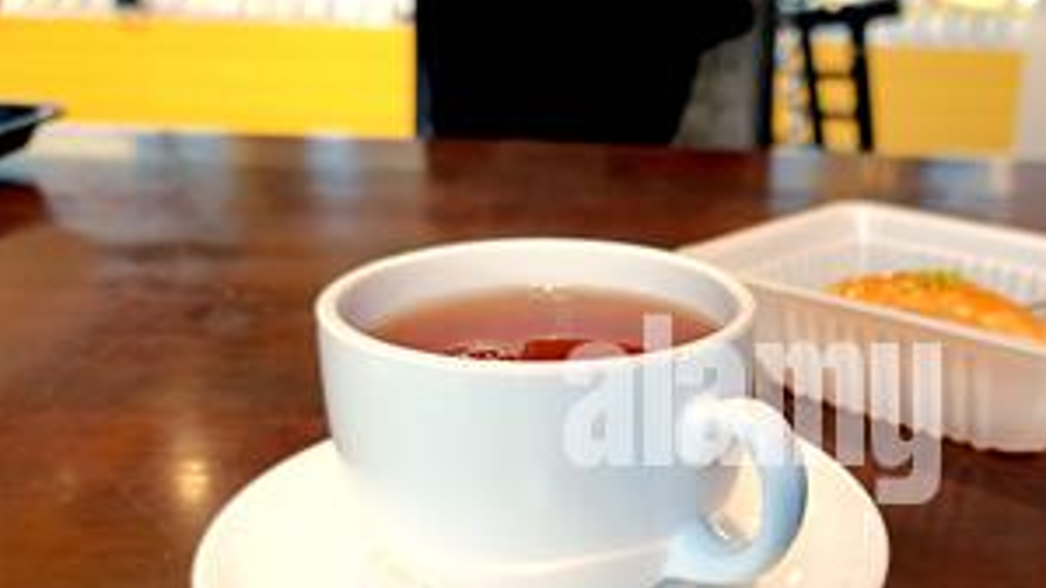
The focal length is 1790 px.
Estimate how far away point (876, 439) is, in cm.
54.0
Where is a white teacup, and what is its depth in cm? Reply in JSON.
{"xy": [526, 421], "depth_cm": 36.3}
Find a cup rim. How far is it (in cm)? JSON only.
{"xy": [526, 365], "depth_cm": 36.2}
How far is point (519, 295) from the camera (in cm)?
43.4
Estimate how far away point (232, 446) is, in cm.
52.7
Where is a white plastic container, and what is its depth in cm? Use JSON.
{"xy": [970, 358], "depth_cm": 52.2}
